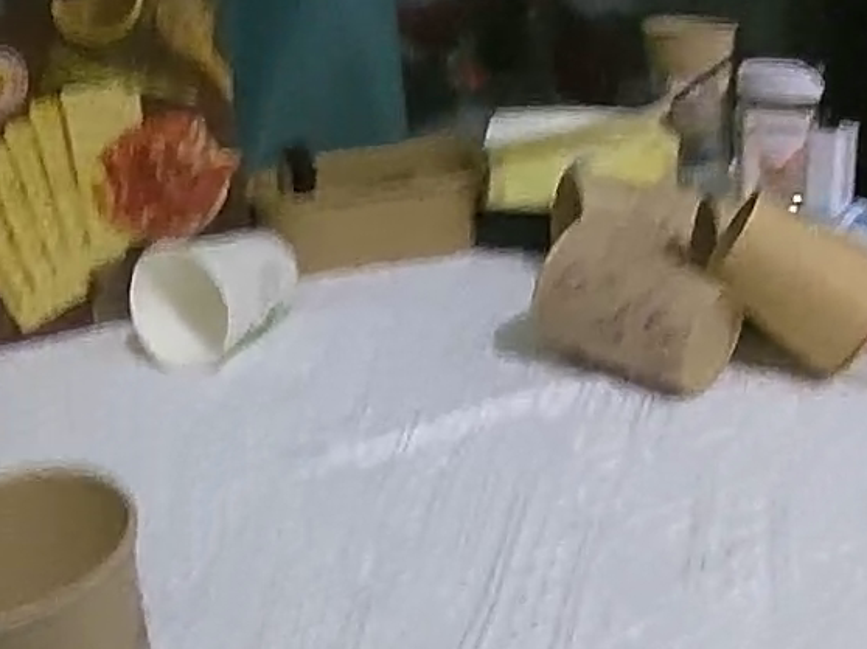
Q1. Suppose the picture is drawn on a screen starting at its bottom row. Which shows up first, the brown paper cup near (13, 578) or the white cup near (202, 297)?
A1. the brown paper cup

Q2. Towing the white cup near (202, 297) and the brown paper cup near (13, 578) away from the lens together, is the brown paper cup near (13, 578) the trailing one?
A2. yes

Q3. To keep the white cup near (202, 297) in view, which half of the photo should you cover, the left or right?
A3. right

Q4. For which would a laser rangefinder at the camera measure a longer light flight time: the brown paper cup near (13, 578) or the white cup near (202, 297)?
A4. the white cup

